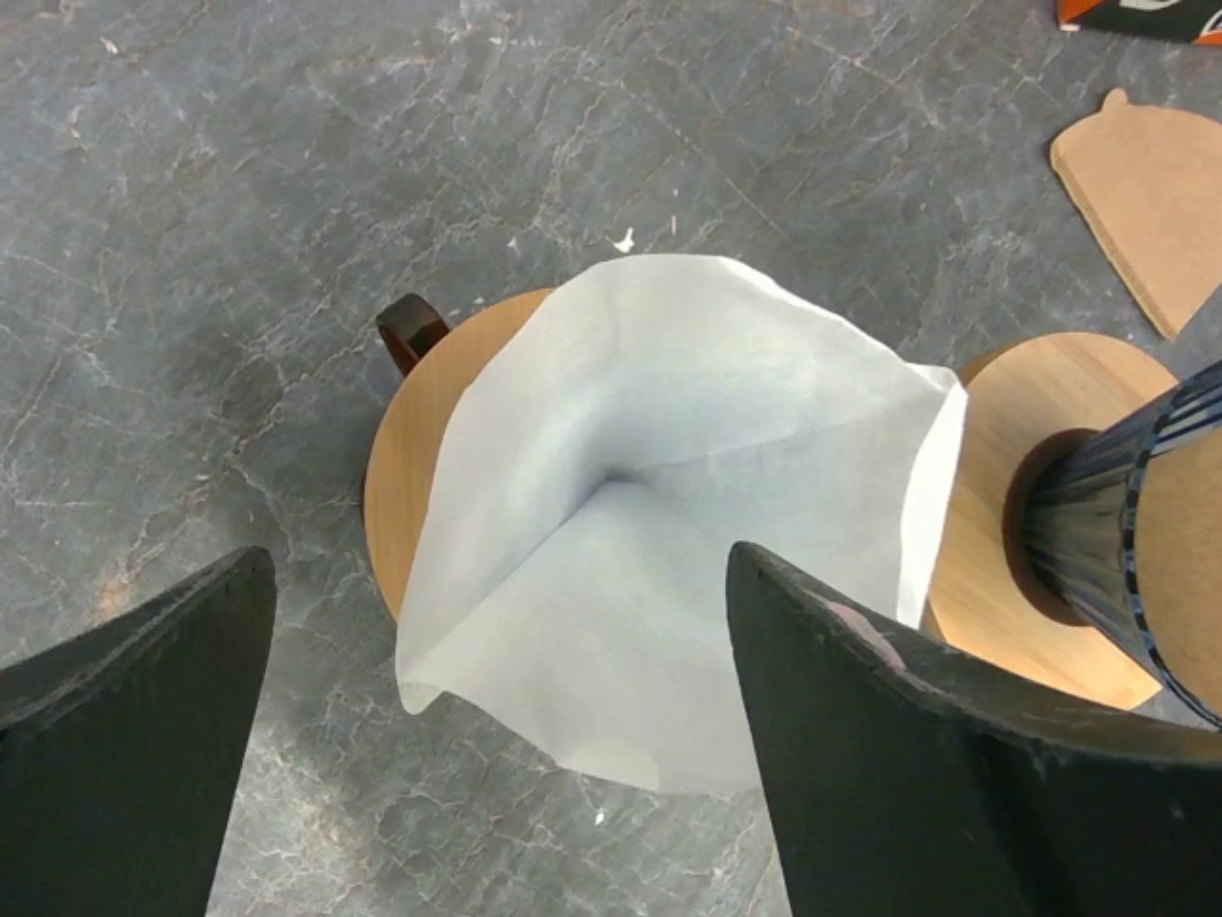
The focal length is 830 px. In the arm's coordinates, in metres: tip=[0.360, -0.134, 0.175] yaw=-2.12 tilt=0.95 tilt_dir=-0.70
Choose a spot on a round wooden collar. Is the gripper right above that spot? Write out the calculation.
Round wooden collar: pixel (1053, 386)
Spot straight below the gripper: (494, 563)
Offset right in the image ≈ 0.185 m
Offset up in the image ≈ 0.045 m
Image right, in the arm's axes = (cos(yaw), sin(yaw)) = (cos(-2.12), sin(-2.12)) = (-0.522, -0.853)
Image up, in the arm's axes = (-sin(yaw), cos(yaw)) = (0.853, -0.522)
Move = offset right × image right + offset up × image up = 0.185 × (-0.522, -0.853) + 0.045 × (0.853, -0.522) = (-0.058, -0.181) m
Goal = tip + move = (0.360, -0.134) + (-0.058, -0.181) = (0.302, -0.315) m
Distance to move = √((-0.058)² + (-0.181)²) = 0.190 m
Lined up (within 0.02 m)? 0.190 ≥ 0.02, so no
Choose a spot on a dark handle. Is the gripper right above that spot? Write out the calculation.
Dark handle: pixel (413, 325)
Spot straight below the gripper: (494, 563)
Offset right in the image ≈ -0.005 m
Offset up in the image ≈ 0.062 m
Image right, in the arm's axes = (cos(yaw), sin(yaw)) = (cos(-2.12), sin(-2.12)) = (-0.522, -0.853)
Image up, in the arm's axes = (-sin(yaw), cos(yaw)) = (0.853, -0.522)
Move = offset right × image right + offset up × image up = -0.005 × (-0.522, -0.853) + 0.062 × (0.853, -0.522) = (0.055, -0.028) m
Goal = tip + move = (0.360, -0.134) + (0.055, -0.028) = (0.415, -0.162) m
Distance to move = √(0.055² + (-0.028)²) = 0.062 m
Lined up (within 0.02 m)? 0.062 ≥ 0.02, so no
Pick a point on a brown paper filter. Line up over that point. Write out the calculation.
Brown paper filter: pixel (1177, 191)
Spot straight below the gripper: (494, 563)
Offset right in the image ≈ 0.373 m
Offset up in the image ≈ 0.160 m
Image right, in the arm's axes = (cos(yaw), sin(yaw)) = (cos(-2.12), sin(-2.12)) = (-0.522, -0.853)
Image up, in the arm's axes = (-sin(yaw), cos(yaw)) = (0.853, -0.522)
Move = offset right × image right + offset up × image up = 0.373 × (-0.522, -0.853) + 0.160 × (0.853, -0.522) = (-0.058, -0.402) m
Goal = tip + move = (0.360, -0.134) + (-0.058, -0.402) = (0.302, -0.536) m
Distance to move = √((-0.058)² + (-0.402)²) = 0.406 m
Already lined up (within 0.02 m)? 0.406 ≥ 0.02, so no
